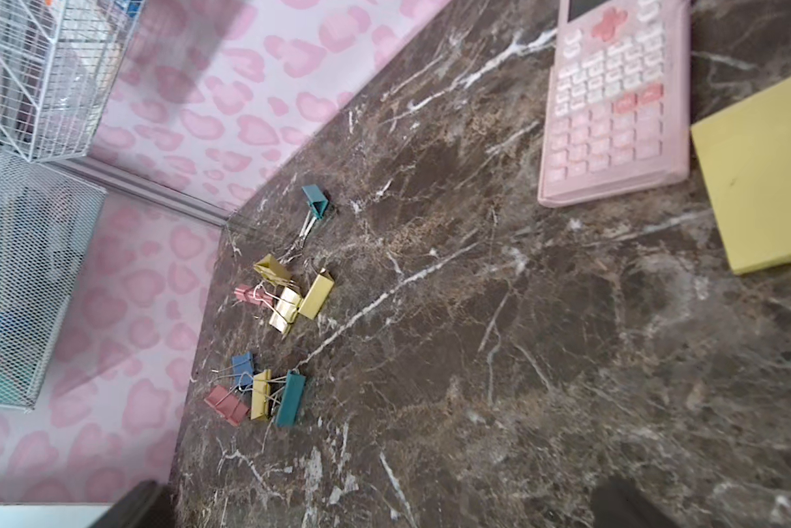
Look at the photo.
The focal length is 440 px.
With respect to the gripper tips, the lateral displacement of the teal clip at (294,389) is 0.089 meters to the left.
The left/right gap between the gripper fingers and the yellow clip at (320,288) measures 0.063 meters to the left.
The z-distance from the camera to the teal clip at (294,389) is 0.474 meters.
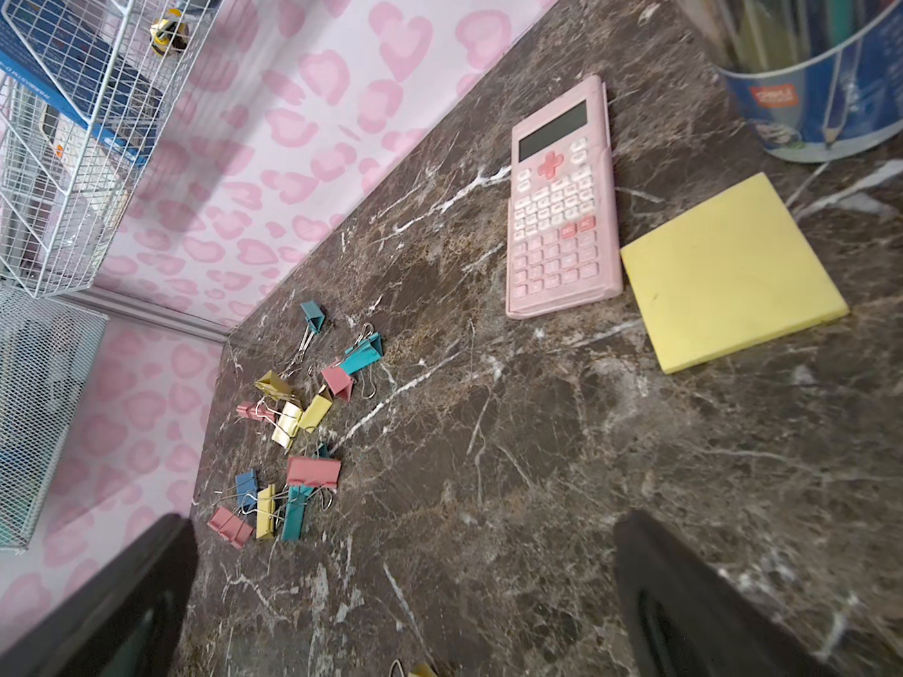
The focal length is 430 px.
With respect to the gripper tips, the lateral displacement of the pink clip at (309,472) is 0.090 meters to the left.
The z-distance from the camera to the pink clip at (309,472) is 0.431 meters.
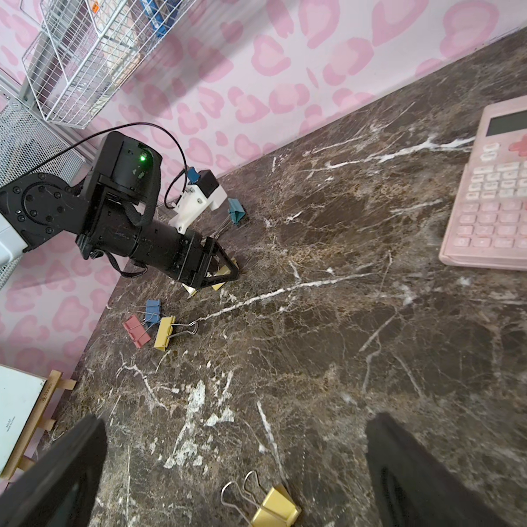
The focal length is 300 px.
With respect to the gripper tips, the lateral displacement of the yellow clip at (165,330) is 0.111 meters to the left.
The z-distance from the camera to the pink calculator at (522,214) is 0.223 meters.
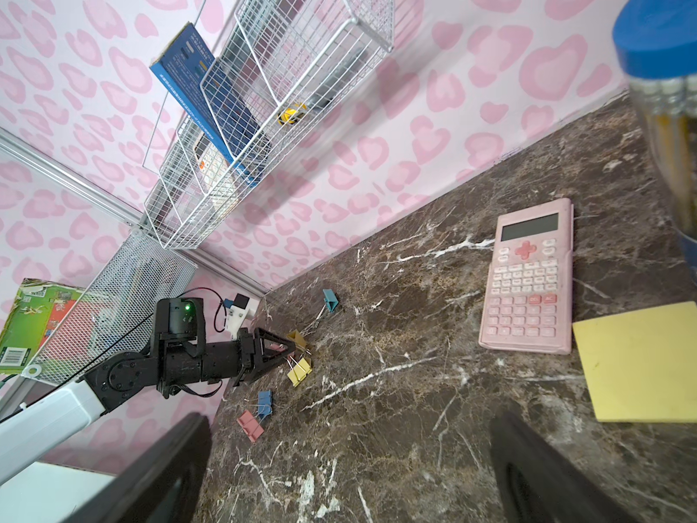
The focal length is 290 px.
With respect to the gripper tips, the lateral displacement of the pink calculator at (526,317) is 0.178 meters to the right.
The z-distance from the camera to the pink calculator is 0.290 meters.
